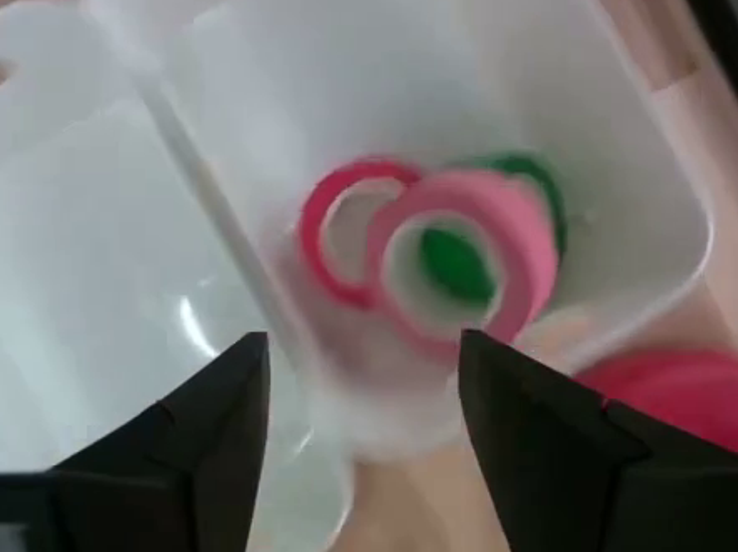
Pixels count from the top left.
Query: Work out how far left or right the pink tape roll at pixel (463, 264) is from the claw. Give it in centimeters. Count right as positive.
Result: 3.9
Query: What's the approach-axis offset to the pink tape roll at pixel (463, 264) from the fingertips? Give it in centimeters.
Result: 8.8
